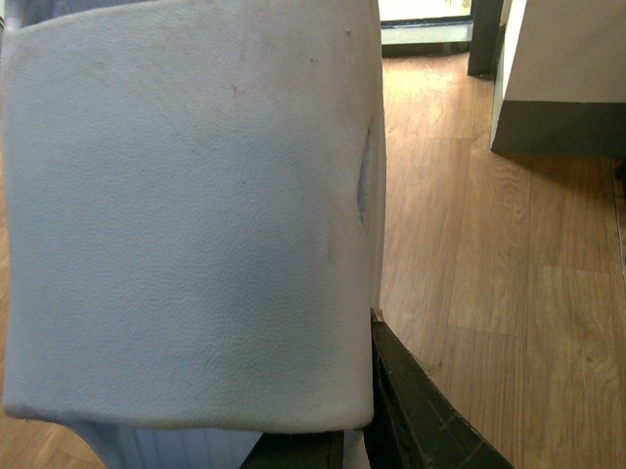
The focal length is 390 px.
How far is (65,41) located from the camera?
0.064 metres

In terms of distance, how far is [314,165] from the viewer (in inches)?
2.56

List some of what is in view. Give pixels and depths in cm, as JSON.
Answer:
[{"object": "pale blue slide", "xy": [186, 215], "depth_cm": 5.9}]

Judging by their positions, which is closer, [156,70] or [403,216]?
[156,70]

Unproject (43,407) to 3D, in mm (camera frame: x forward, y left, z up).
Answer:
(63, 44, -27)

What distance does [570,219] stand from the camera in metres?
0.578

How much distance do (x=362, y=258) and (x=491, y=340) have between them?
48.9cm

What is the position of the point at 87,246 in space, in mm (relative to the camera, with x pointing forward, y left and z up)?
(62, 36, -1)

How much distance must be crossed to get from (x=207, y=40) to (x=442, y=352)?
505 millimetres

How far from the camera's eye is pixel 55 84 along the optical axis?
0.065 meters

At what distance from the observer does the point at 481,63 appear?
79.5 centimetres

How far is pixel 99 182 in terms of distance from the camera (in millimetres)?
61

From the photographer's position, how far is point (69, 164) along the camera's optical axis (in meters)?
0.063

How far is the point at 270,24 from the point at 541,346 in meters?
0.535

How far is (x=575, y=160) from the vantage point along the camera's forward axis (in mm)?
640

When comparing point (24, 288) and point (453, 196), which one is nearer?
point (24, 288)

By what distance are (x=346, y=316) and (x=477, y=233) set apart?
1.884 ft

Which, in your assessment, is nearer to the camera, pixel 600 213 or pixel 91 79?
pixel 91 79
